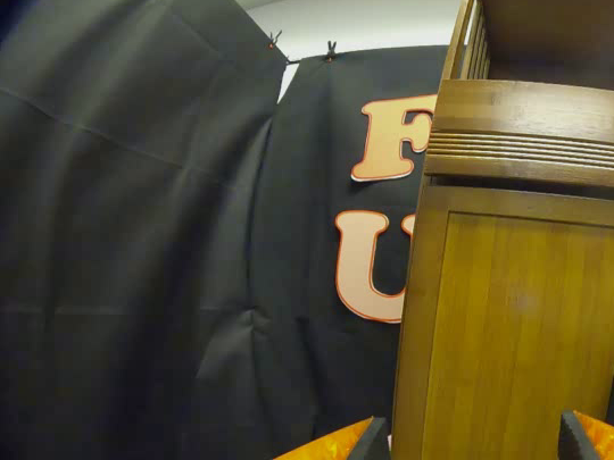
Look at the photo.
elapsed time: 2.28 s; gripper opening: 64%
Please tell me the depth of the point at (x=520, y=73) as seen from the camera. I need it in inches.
29.0 inches
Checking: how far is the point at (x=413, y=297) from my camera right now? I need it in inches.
14.8 inches
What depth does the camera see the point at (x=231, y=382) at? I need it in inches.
37.3 inches
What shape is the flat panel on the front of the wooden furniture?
The panel is rectangular.
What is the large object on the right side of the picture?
A wooden cabinet
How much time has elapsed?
The elapsed time is 2.28 s.
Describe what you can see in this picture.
A brown wooden cabinet stands in front of black fabric hung with clips, with large light orange cut-out letters on the fabric and orange gripper tips at the bottom edge.
